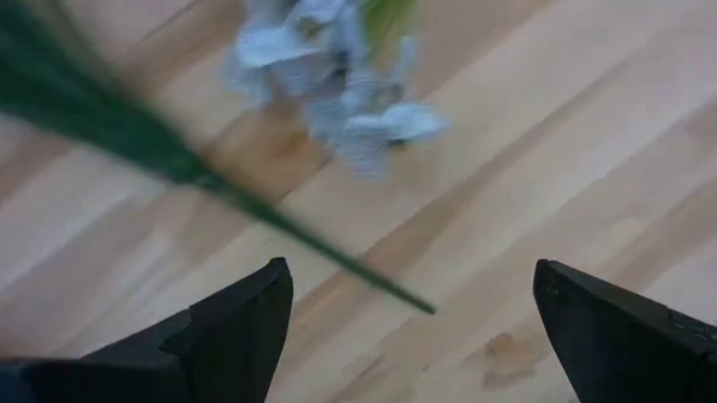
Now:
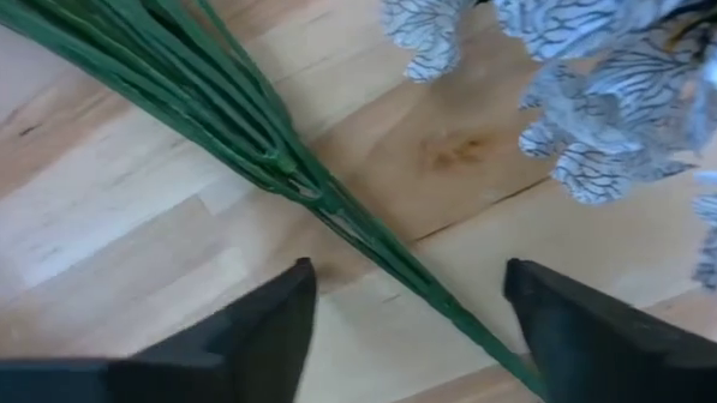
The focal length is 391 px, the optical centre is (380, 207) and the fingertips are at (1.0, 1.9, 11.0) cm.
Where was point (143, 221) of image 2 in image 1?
[88, 223]
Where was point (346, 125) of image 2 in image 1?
[223, 136]
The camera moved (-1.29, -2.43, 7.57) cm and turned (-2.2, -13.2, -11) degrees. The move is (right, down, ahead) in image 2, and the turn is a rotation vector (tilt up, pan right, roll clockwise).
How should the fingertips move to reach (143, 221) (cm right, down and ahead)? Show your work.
In image 1: (88, 223)
Lens distortion: small
Corrected for the turn = (88, 223) rotated by (2.2, 13.2, 11) degrees = (212, 166)
Parallax in x = 212 - 143 = 69 px
Pixels from centre = 212 - 380 = -168 px
Depth = (focal length · move right - pixels from centre · move ahead) / parallax = (391 · (-1.29) - (-168) · 7.57) / 69 = (-504.39 - (-1271.76)) / 69 = 767.37 / 69 = 11.1 cm
Right of the camera = (x - centre x) · depth / focal length = (143 - 380) · 11.1 / 391 = -6.7 cm
Down from the camera = (y - centre y) · depth / focal length = (221 - 207) · 11.1 / 391 = 0.4 cm
From the fingertips = (right, down, depth) - fingertips = (-6.7, 0.4, 11.1) - (1.0, 1.9, 11.0) = (-7.7, -1.5, 0.1) cm
Would closing now pinch that exact spot? no
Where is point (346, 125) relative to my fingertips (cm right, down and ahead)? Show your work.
In image 1: (223, 136)
Lens distortion: small, but the point shifts too little to triangulate reliably
Estimated depth ≈ 9.8 cm
Right of the camera = (x - centre x) · depth / focal length = (346 - 380) · 9.8 / 391 = -0.9 cm
Down from the camera = (y - centre y) · depth / focal length = (125 - 207) · 9.8 / 391 = -2.1 cm
From the fingertips = (right, down, depth) - fingertips = (-0.9, -2.1, 9.8) - (1.0, 1.9, 11.0) = (-1.9, -4.0, -1.2) cm
Would closing now pinch that exact spot? no
